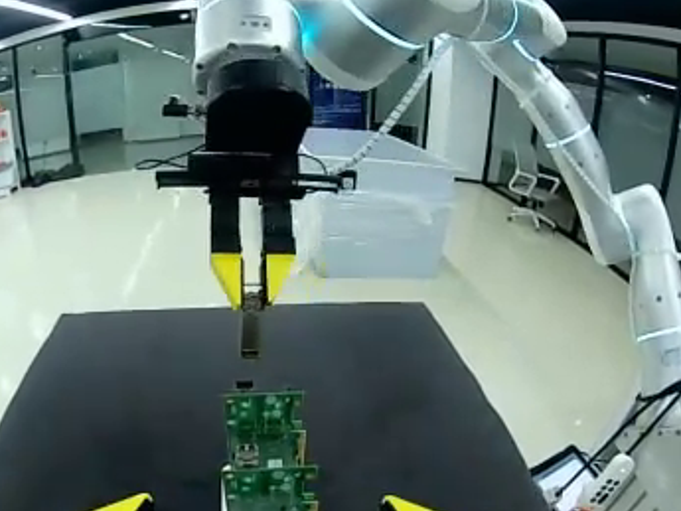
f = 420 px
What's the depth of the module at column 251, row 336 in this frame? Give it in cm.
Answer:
28.6
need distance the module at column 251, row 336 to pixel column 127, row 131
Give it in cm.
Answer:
584.8
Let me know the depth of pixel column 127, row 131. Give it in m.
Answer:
5.067
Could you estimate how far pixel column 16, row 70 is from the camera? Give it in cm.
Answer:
421.7
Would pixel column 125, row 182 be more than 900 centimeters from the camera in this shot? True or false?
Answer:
False
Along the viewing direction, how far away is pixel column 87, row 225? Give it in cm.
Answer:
328.4
